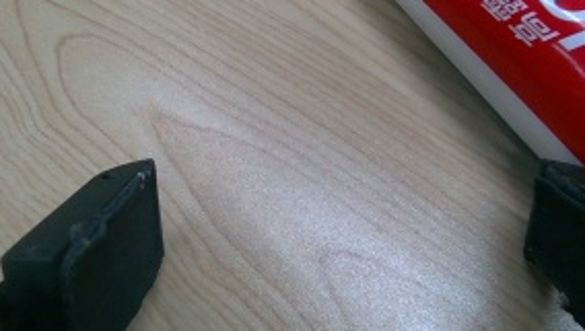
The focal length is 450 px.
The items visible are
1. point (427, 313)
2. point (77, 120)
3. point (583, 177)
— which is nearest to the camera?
point (583, 177)

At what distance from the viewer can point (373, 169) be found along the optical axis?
0.111 metres

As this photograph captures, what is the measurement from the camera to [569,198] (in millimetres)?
70

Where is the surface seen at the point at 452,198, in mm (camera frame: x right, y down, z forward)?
(38, 8, 107)

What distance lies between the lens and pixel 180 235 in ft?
0.346

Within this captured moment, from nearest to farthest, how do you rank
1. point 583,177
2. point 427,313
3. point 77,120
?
point 583,177 < point 427,313 < point 77,120

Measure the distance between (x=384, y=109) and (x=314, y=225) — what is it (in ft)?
0.123

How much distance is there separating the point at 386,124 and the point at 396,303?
4.6cm

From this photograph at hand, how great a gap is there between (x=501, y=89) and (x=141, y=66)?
96 mm

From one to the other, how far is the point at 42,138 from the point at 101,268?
6.6 cm

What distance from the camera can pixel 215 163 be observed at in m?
0.114

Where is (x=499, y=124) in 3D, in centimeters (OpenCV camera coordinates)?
(5.4, -1.1, 11.6)

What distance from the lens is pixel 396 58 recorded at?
12.7cm

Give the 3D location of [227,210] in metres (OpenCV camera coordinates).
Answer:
(-0.015, 0.011, 0.108)

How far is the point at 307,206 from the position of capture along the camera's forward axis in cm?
10.7

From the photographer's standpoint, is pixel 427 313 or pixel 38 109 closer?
pixel 427 313

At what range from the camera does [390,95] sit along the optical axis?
121 millimetres

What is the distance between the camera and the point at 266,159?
11.4cm

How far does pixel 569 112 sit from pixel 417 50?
0.167ft

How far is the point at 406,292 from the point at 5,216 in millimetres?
96

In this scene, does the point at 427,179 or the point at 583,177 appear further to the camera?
the point at 427,179

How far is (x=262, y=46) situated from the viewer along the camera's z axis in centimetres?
13.1
